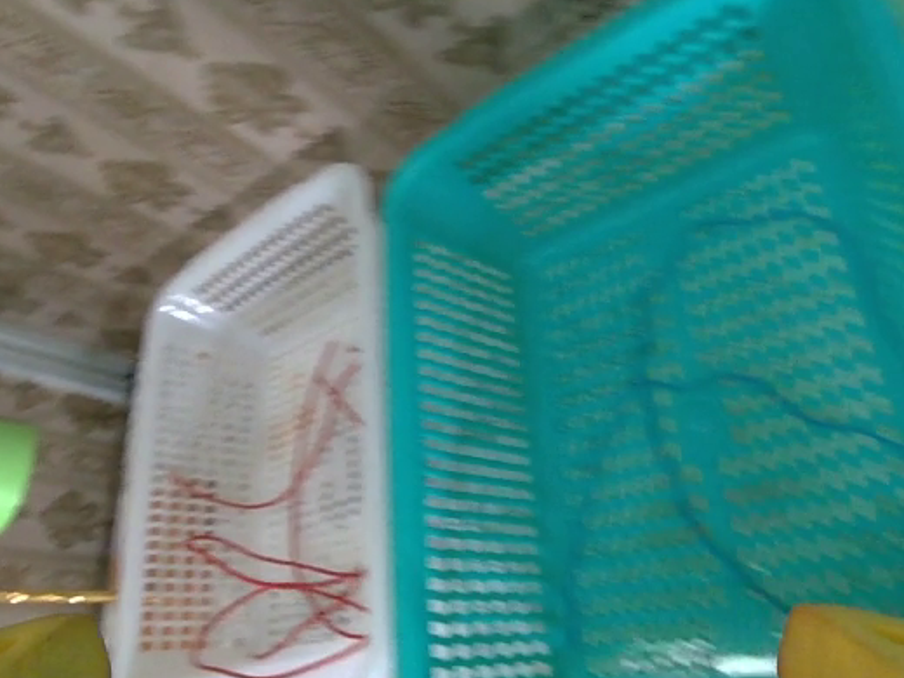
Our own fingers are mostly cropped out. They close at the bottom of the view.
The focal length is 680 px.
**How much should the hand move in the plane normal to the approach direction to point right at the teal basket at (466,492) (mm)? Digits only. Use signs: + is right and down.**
(17, 137)

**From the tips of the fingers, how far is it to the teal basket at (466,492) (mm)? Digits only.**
279

